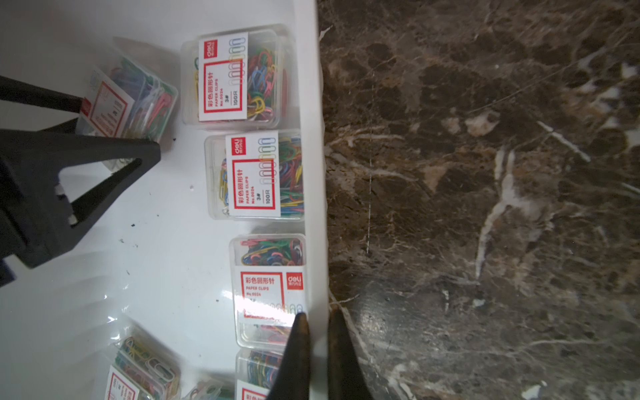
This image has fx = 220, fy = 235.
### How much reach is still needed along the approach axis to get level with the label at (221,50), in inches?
3.6 inches

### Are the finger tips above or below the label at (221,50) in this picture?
below

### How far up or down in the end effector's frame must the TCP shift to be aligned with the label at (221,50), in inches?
up 4.0 inches

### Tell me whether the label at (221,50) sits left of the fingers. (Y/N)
Y

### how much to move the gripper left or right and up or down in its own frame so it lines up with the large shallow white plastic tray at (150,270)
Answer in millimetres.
left 141 millimetres / down 44 millimetres

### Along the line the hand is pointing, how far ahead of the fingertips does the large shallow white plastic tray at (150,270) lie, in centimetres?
7.8 centimetres

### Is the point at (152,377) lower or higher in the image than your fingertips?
lower

